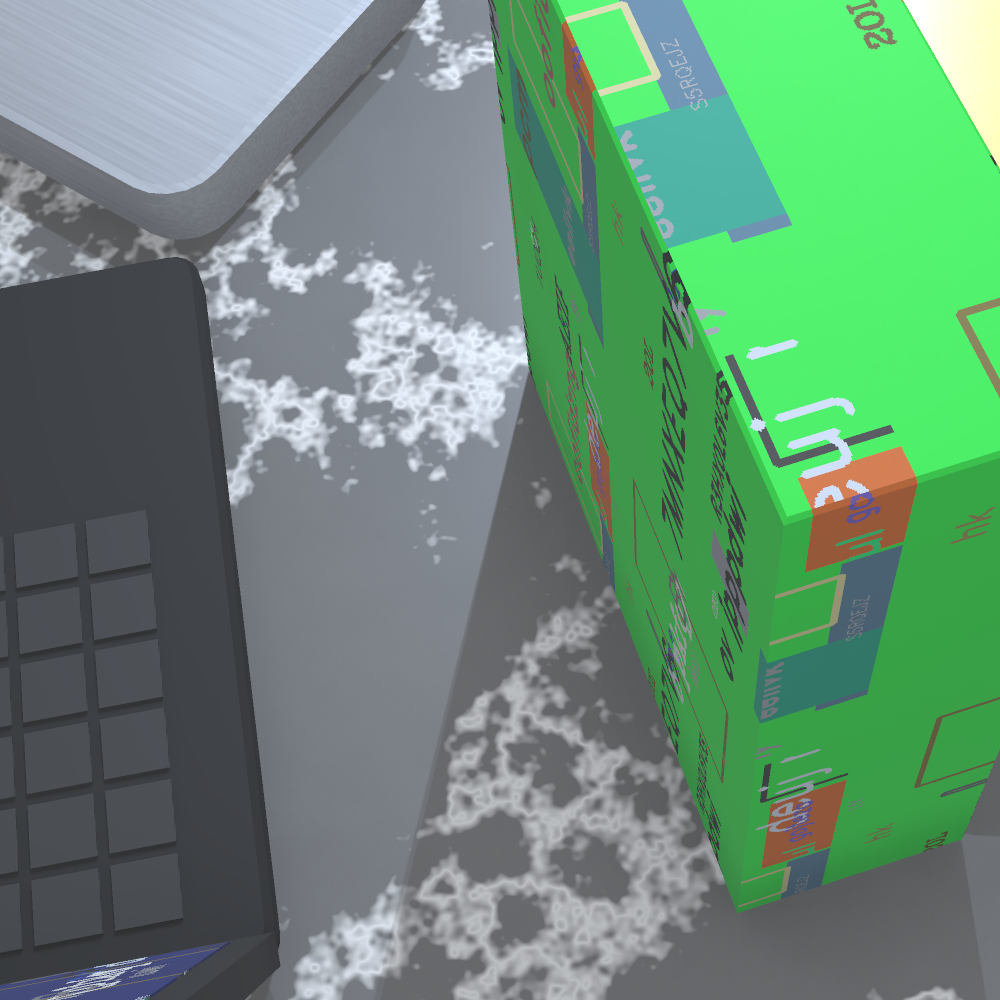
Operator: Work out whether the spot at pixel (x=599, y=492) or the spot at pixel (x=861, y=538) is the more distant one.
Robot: The more distant is the spot at pixel (x=599, y=492).
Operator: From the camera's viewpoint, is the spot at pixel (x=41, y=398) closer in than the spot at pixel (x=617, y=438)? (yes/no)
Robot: no
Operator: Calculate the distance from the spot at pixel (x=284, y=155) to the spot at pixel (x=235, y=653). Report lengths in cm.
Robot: They're about 16.8 centimetres apart.
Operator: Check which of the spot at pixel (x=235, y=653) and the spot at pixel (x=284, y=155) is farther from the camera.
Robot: The more distant is the spot at pixel (x=284, y=155).
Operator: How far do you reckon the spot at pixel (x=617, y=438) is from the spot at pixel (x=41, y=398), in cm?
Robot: ~18.7 centimetres
